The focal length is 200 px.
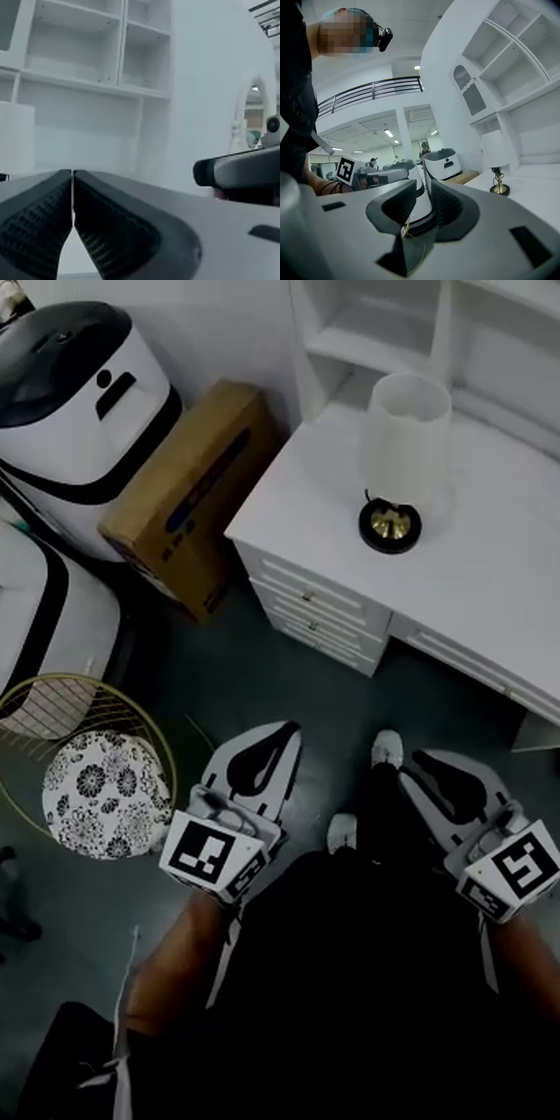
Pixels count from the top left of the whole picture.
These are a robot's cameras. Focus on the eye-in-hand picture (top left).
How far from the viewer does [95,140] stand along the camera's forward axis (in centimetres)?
106.1

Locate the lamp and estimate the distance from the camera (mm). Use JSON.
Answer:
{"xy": [7, 139], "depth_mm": 408}

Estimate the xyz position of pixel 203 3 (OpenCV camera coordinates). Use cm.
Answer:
(58.9, -103.0, 140.4)

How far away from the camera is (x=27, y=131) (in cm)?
44.6

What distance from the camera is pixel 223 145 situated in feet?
5.387

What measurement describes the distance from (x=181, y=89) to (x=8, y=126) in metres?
1.129

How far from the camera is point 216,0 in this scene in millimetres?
1492

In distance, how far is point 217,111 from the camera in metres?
1.550

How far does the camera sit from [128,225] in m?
0.078

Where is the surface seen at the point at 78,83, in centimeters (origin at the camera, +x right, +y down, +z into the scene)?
(-24.0, -22.0, 75.6)

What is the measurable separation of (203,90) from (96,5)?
3.077 ft

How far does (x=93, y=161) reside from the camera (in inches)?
42.13

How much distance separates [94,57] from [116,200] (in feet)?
3.363

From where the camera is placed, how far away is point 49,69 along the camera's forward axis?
86.2 centimetres

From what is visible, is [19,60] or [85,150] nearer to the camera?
[19,60]

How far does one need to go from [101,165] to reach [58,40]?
0.708 metres

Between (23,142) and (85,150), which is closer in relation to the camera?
(23,142)

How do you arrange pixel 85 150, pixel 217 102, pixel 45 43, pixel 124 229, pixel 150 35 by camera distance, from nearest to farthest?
pixel 124 229 → pixel 45 43 → pixel 150 35 → pixel 85 150 → pixel 217 102
